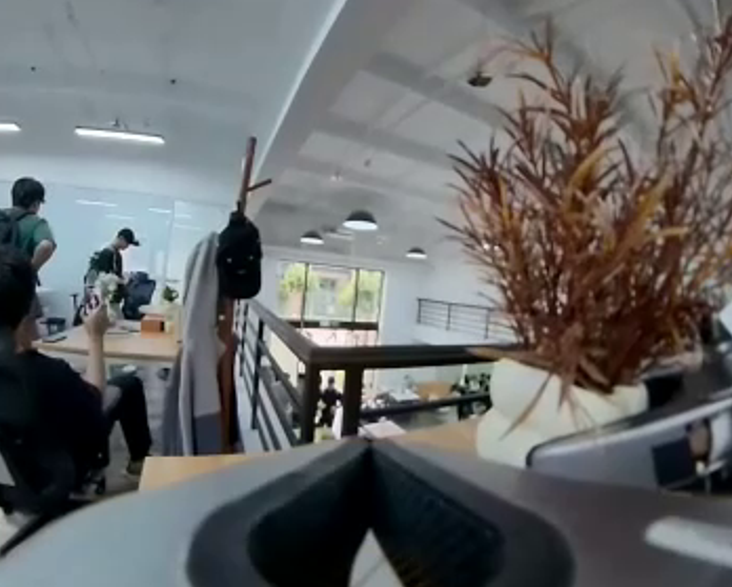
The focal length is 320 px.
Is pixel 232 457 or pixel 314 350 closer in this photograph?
pixel 232 457

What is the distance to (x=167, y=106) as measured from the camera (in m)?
3.556

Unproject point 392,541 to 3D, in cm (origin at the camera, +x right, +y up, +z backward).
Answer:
(1.0, -8.5, -9.3)

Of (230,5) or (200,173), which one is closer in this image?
(230,5)

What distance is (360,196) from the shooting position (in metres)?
6.495

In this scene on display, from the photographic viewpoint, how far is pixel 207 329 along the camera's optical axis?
3.221ft

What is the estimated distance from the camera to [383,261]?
674.6cm

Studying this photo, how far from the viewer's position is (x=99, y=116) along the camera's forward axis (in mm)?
3518

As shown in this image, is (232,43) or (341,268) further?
(341,268)

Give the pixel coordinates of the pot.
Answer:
(564, 394)

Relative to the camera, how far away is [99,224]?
3.840 m

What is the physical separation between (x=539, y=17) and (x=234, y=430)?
354.0cm

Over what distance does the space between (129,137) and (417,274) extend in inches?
221.25

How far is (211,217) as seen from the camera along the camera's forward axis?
4677 mm

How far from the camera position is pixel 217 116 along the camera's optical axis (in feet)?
13.045

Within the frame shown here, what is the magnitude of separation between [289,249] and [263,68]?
380.2 cm

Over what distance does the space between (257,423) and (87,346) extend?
115.0 cm

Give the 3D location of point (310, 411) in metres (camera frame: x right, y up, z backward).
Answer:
(-0.177, -0.381, -0.980)
